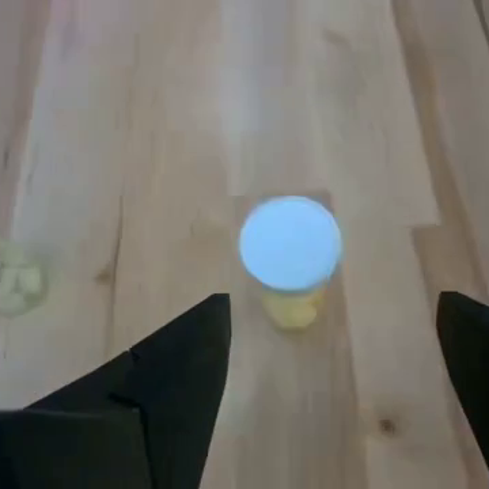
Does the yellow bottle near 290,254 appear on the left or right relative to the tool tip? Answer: left
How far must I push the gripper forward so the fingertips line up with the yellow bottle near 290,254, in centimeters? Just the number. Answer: 0.8
